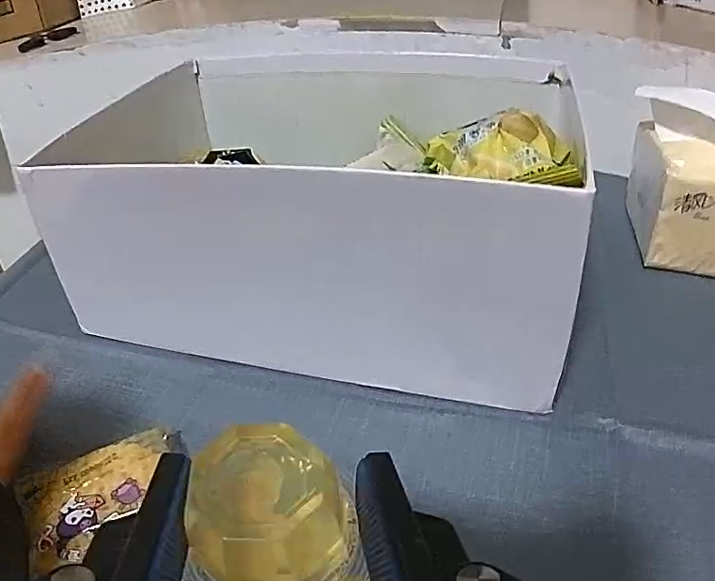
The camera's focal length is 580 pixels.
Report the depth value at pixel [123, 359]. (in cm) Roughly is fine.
Around 31 centimeters
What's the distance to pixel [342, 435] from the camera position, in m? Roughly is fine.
Around 0.26 meters
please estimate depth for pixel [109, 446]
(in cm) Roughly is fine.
Around 24 centimeters
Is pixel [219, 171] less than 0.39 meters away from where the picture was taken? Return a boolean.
True
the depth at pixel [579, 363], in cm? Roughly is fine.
Around 29 centimeters
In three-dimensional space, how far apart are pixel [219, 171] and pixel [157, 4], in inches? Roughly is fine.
Around 27 inches
